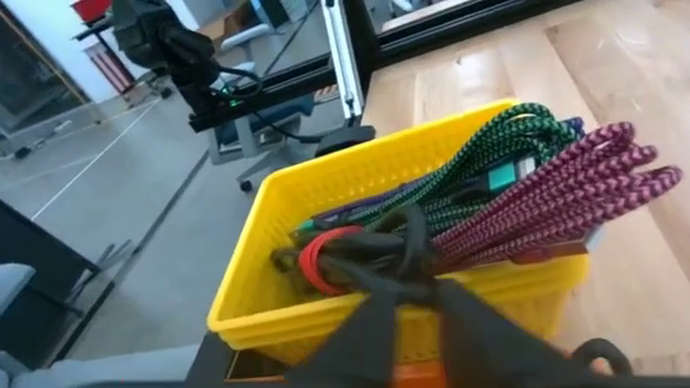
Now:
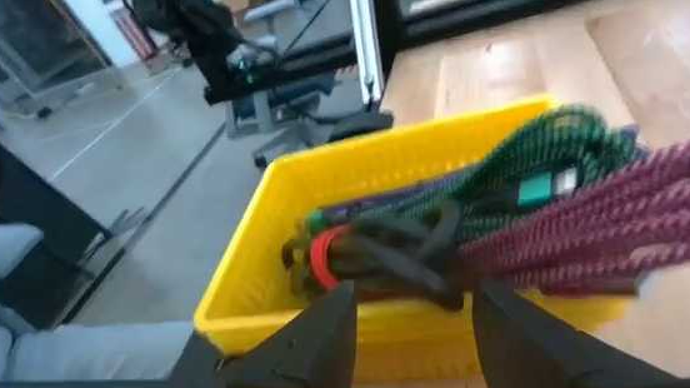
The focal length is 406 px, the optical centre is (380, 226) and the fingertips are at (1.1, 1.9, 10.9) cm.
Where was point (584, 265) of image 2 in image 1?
[541, 232]
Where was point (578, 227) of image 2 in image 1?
[534, 203]
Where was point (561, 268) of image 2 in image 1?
[525, 237]
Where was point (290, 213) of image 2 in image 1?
[286, 223]
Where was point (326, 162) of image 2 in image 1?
[316, 174]
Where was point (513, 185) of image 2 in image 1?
[481, 176]
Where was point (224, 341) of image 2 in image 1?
[235, 337]
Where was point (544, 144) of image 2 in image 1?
[504, 138]
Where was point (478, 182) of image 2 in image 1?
[452, 176]
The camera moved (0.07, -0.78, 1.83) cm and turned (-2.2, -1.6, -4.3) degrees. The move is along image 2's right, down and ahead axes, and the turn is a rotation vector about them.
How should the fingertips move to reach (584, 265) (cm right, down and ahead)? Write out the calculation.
Same point in image 1: (541, 232)
Lens distortion: small
With the camera's turn undone = (541, 232) rotated by (2.2, 1.6, 4.3) degrees = (554, 229)
Parallax in y = 229 - 265 = -36 px
Pixels from centre = 229 - 226 = 3 px
Depth = (focal length · move down - pixels from centre · move ahead) / parallax = (406 · (-0.78) - 3 · 1.83) / (-36) = (-316.68 - 5.49) / (-36) = -322.17 / (-36) = 8.9 cm
Right of the camera = (x - centre x) · depth / focal length = (584 - 380) · 8.9 / 406 = 4.5 cm
Down from the camera = (y - centre y) · depth / focal length = (265 - 226) · 8.9 / 406 = 0.9 cm
Offset = (right, down, depth) - fingertips = (4.5, 0.9, 8.9) - (1.1, 1.9, 10.9) = (3.4, -1.0, -2.0) cm
Between the fingers? maybe
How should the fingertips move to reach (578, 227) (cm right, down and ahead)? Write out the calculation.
Same point in image 1: (534, 203)
Lens distortion: small
With the camera's turn undone = (534, 203) rotated by (2.2, 1.6, 4.3) degrees = (549, 199)
Parallax in x = 549 - 578 = -29 px
Pixels from centre = 549 - 380 = 169 px
Depth = (focal length · move right - pixels from centre · move ahead) / parallax = (406 · 0.07 - 169 · 1.83) / (-29) = (28.42 - 309.27) / (-29) = -280.85 / (-29) = 9.7 cm
Right of the camera = (x - centre x) · depth / focal length = (578 - 380) · 9.7 / 406 = 4.7 cm
Down from the camera = (y - centre y) · depth / focal length = (227 - 226) · 9.7 / 406 = 0.0 cm
Offset = (right, down, depth) - fingertips = (4.7, 0.0, 9.7) - (1.1, 1.9, 10.9) = (3.6, -1.9, -1.2) cm
Between the fingers? no
